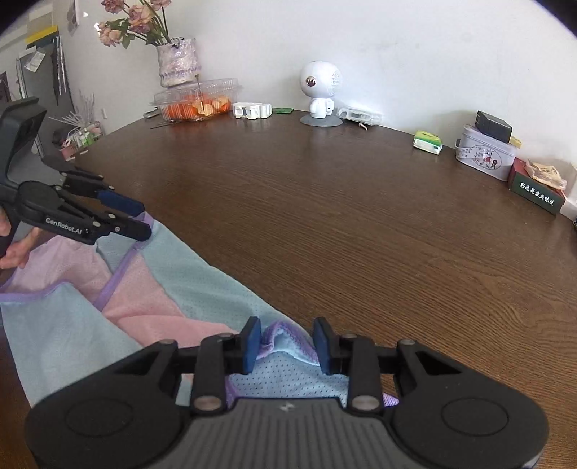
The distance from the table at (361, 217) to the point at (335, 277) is 86 mm.
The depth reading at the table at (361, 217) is 259 mm.
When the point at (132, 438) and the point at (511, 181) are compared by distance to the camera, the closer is the point at (132, 438).
